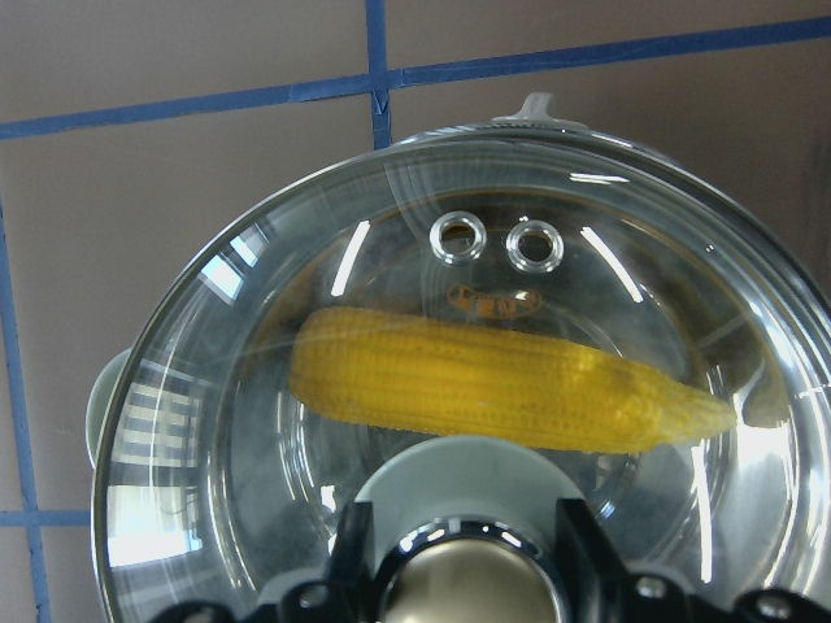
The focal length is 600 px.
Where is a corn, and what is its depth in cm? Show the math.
Position in the image: (377, 369)
Endpoints: (292, 357), (734, 418)
Span in the image = √((734 - 292)² + (418 - 357)²) = 446 px
Actual span ≈ 17.5 cm
Distance from the camera = focal length · actual span / span in the image = 600 · 17.5 / 446 = 23.5 cm
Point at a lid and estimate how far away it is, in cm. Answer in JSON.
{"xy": [359, 291], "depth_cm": 24.4}
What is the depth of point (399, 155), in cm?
19.5
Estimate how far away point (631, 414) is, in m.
0.228
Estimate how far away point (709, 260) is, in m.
0.201
